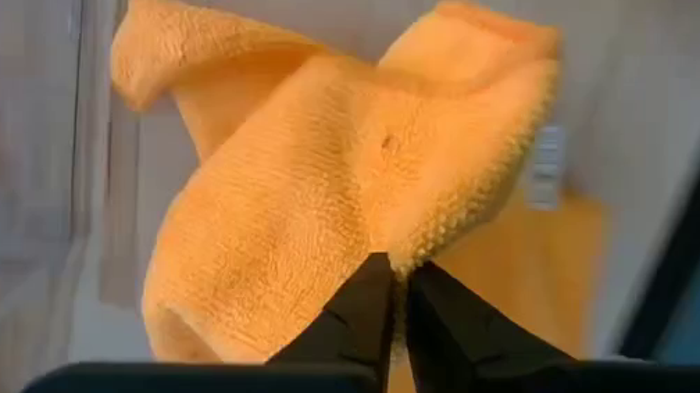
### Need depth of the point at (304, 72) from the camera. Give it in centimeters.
13.8 cm.

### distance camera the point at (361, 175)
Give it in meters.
0.122 m.

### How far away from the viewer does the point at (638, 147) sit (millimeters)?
177 mm.

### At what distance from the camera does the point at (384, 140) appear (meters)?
0.123 m.

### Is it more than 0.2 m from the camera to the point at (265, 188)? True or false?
False.

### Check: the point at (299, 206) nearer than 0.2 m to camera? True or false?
True.

